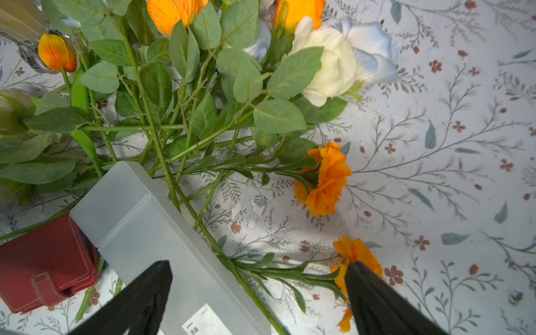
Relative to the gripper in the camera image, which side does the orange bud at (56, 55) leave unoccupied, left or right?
Right

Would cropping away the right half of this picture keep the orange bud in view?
Yes

